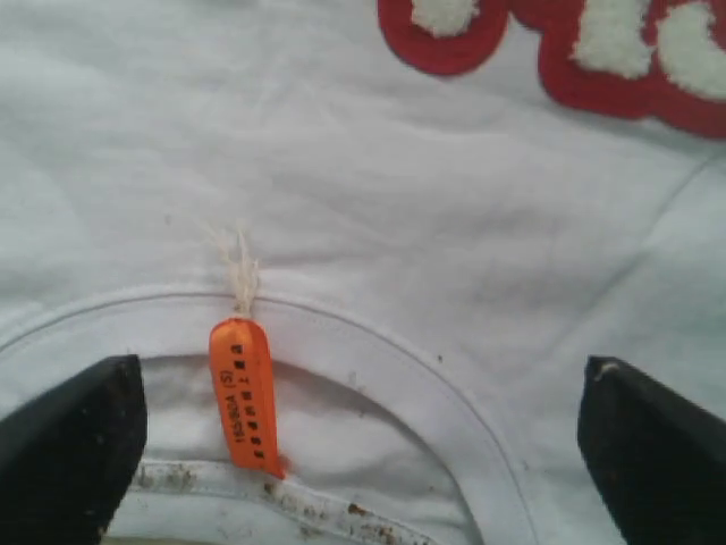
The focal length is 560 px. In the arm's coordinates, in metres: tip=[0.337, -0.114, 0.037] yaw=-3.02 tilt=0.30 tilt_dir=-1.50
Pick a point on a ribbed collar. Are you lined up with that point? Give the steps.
Ribbed collar: pixel (363, 346)
Going straight down, the gripper lands at: (363, 343)
Gap right in the picture ≈ 0.000 m
Gap up in the picture ≈ -0.001 m
Picture right, in the arm's axes = (cos(yaw), sin(yaw)) = (cos(-3.02), sin(-3.02)) = (-0.993, -0.121)
Picture up, in the arm's axes = (-sin(yaw), cos(yaw)) = (0.121, -0.993)
Move = gap right × picture right + gap up × picture up = 0.000 × (-0.993, -0.121) + (-0.001) × (0.121, -0.993) = (0.000, 0.001) m
Target = tip + move = (0.337, -0.114) + (0.000, 0.001) = (0.337, -0.113) m
Distance to move = √(0.000² + 0.001²) = 0.001 m
Lined up (within 0.02 m)? 0.001 < 0.02, so yes
